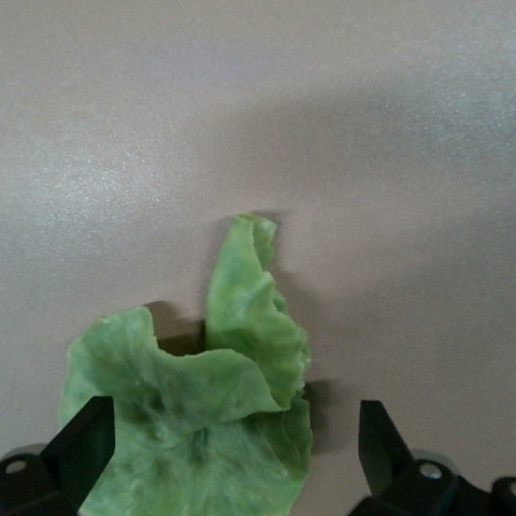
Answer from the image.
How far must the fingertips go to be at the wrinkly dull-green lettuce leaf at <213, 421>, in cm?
1.7 centimetres
